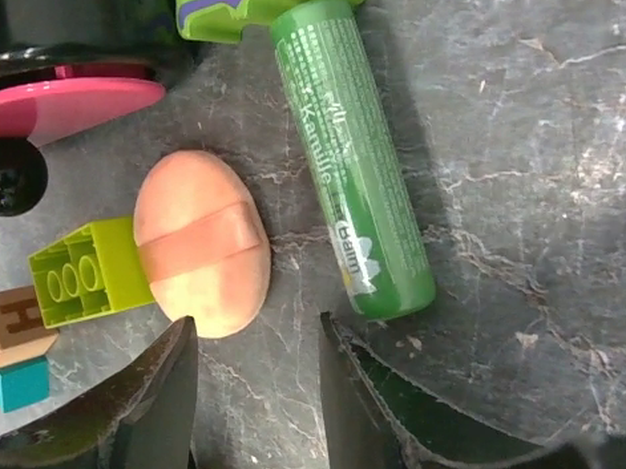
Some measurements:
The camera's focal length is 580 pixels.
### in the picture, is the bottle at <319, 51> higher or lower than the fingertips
Higher.

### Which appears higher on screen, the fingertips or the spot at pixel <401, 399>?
The fingertips.

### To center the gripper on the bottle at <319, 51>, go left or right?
Right.

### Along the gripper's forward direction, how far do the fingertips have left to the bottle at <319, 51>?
2.8 cm.

